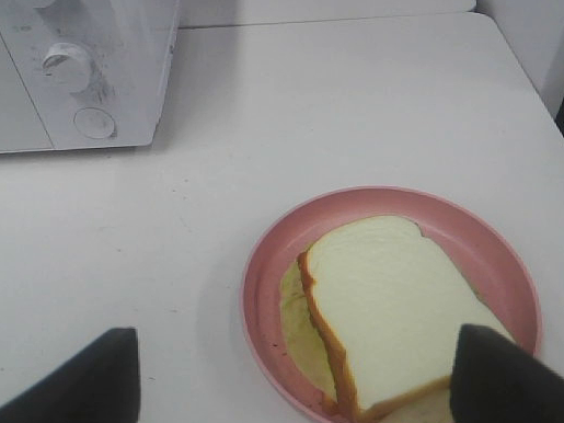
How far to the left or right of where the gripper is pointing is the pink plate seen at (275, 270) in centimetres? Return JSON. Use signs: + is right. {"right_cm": -1.0}
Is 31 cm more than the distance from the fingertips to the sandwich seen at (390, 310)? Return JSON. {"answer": true}
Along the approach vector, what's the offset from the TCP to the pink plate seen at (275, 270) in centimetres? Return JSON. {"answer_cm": 28.3}
